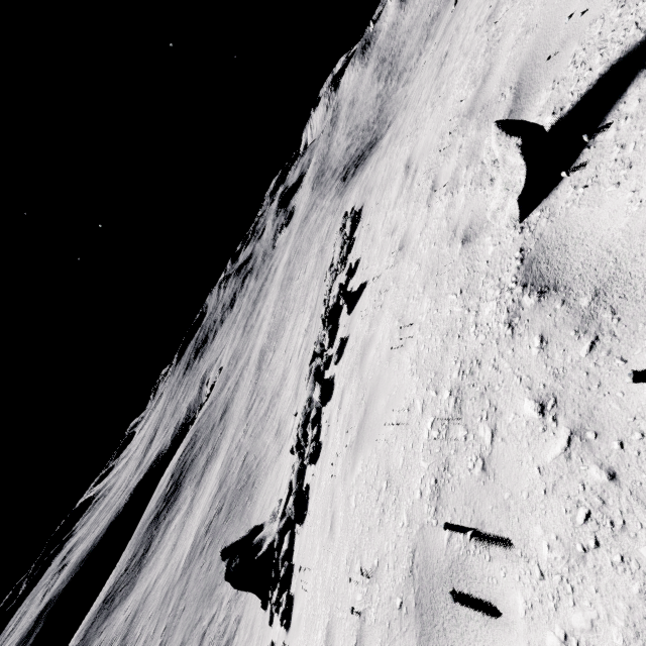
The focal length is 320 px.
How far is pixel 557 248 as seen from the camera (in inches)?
78.5

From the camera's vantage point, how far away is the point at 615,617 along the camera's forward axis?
111 cm

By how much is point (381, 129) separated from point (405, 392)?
52075mm

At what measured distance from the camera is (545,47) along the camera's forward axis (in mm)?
3084

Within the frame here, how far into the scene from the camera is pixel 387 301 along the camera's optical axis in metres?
5.68

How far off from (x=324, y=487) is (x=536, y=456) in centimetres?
508

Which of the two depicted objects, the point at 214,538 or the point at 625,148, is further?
the point at 214,538

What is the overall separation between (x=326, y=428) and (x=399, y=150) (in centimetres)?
958

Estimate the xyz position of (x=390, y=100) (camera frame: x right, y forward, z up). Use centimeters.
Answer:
(1144, 5503, 3792)

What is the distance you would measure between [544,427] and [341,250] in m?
15.6

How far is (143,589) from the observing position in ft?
124

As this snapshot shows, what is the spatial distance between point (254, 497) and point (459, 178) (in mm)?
23021

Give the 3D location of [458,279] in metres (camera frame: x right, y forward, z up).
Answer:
(1.34, 3.19, 0.43)

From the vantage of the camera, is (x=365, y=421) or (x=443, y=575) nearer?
(x=443, y=575)

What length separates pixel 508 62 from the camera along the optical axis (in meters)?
3.92

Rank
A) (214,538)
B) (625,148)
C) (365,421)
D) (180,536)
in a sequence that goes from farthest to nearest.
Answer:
(180,536) > (214,538) > (365,421) > (625,148)

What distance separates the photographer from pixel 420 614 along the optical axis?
2.06 m

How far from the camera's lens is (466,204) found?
3646 millimetres

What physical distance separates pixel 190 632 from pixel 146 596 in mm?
21258

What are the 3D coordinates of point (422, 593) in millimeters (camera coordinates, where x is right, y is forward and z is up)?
(651, 2115, -1768)

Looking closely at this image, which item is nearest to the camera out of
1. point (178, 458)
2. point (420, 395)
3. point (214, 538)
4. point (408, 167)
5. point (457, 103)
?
point (420, 395)

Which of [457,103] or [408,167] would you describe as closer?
[457,103]

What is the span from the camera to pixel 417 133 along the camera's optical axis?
898 centimetres
